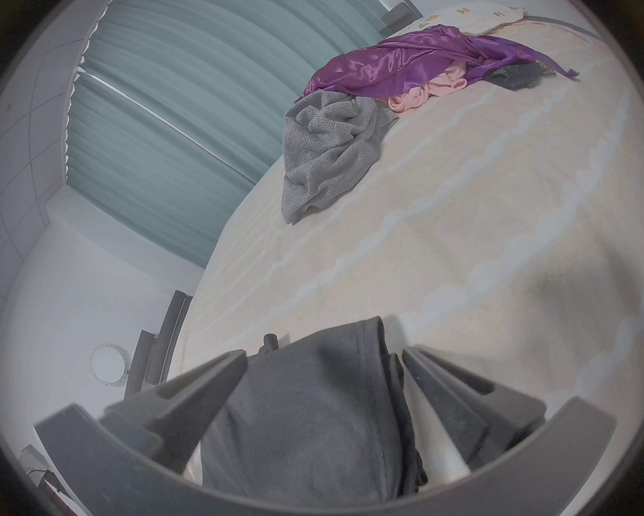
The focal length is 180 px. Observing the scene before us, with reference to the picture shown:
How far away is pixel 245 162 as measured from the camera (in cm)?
133.6

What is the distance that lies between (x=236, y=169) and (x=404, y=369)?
5.604 ft

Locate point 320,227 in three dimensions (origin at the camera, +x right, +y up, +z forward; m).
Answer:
(-0.001, 0.038, 0.227)

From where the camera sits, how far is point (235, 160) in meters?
1.317

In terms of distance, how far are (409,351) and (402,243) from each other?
78mm

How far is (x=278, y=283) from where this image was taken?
0.237m

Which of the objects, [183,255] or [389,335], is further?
[183,255]

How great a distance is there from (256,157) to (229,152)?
0.232m

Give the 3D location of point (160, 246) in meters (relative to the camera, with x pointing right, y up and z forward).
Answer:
(-2.198, 0.175, 1.958)

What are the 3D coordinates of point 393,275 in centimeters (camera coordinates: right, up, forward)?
(5.1, -1.2, 12.3)

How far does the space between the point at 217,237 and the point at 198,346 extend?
1.803 m

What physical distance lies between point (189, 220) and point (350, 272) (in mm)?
2188

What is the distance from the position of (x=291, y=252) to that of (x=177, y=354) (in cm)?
84.6

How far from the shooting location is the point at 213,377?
59 mm

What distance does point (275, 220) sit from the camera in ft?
1.261

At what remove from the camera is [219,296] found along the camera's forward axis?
447mm

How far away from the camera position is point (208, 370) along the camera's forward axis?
6.1 cm

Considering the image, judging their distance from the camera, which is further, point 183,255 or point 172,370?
point 183,255

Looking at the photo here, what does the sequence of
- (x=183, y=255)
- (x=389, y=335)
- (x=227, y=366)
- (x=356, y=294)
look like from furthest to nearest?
(x=183, y=255) → (x=356, y=294) → (x=389, y=335) → (x=227, y=366)

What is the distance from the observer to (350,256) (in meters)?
0.164

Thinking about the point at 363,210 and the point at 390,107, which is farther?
the point at 390,107

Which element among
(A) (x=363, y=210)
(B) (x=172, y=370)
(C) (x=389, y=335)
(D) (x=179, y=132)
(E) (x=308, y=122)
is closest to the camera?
(C) (x=389, y=335)

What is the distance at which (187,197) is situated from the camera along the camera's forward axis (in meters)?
1.502
